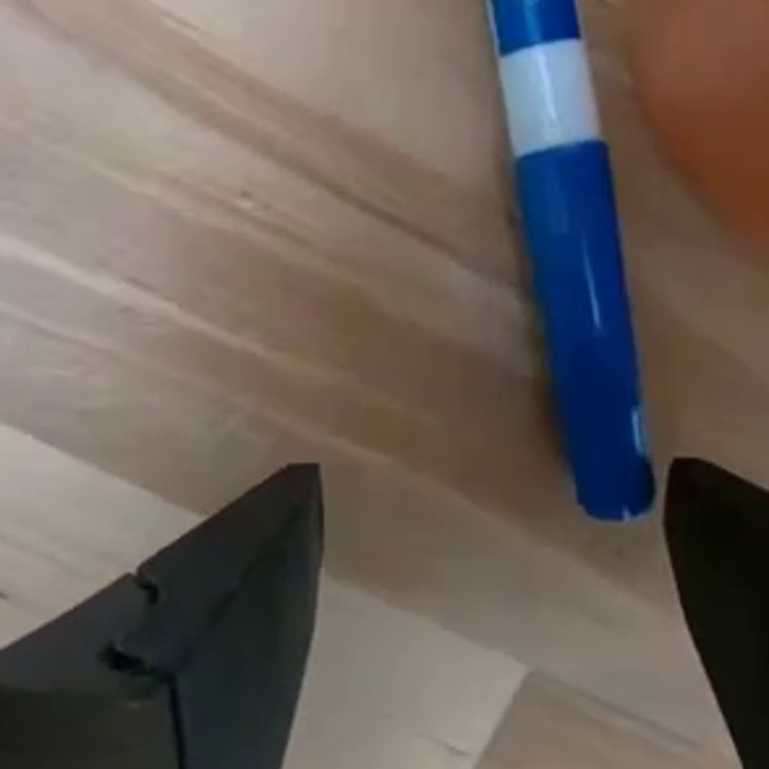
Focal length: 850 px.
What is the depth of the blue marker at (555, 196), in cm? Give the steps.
Actual size: about 1.1 cm
Endpoints: (522, 202), (610, 188)
Size in pixels = sqrt((610 - 522)^2 + (202 - 188)^2) = 89 px
Depth = focal length * actual size / size in pixels = 850 * 1.1 / 89 = 10.5 cm
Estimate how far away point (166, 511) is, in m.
0.11
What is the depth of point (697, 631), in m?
0.10
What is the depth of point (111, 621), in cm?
6.6
